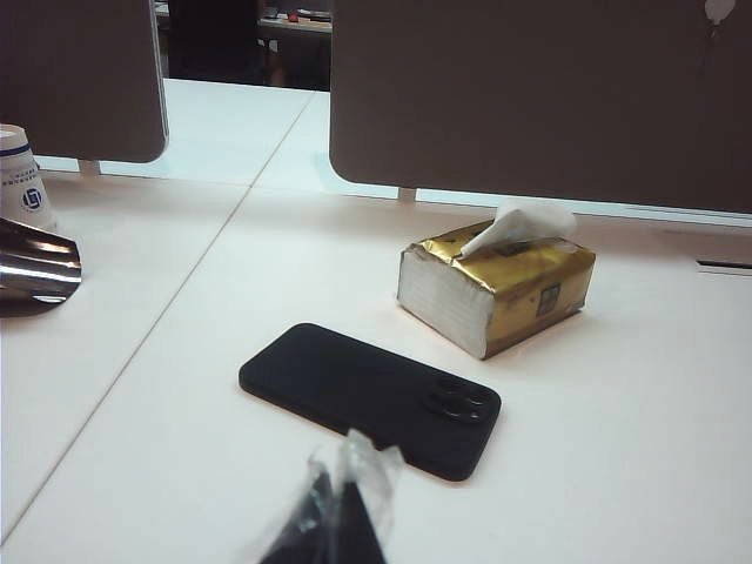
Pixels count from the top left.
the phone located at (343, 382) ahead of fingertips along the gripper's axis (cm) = 20.7
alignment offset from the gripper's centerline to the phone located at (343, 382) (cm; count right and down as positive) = [-2.0, 14.5]
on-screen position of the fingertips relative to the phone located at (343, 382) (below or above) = below
